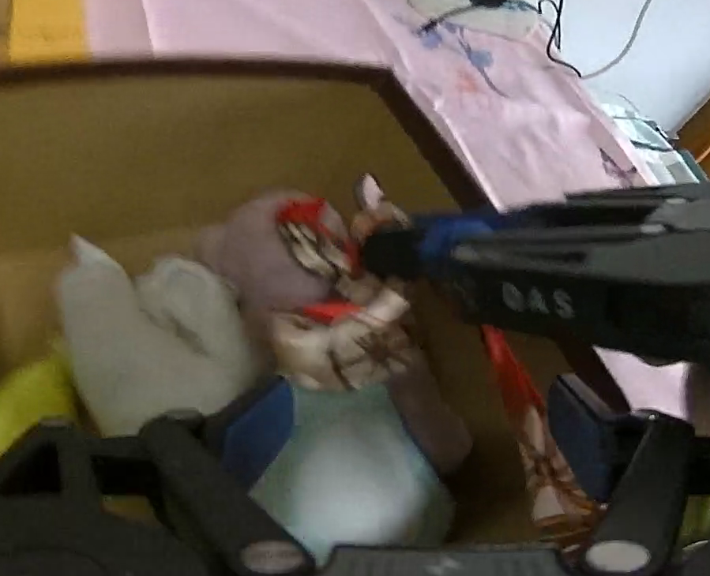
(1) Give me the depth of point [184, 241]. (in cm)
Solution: The camera is 29.5 centimeters from point [184, 241].
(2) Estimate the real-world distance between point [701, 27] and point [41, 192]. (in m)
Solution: The distance is about 1.270 meters.
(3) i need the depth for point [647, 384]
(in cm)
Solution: Point [647, 384] sits about 38.5 centimeters away.
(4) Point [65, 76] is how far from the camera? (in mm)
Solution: Roughly 187 millimeters from the viewpoint.
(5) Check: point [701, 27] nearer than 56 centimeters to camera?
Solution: no
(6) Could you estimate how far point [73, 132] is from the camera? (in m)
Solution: Roughly 0.209 meters from the viewpoint.
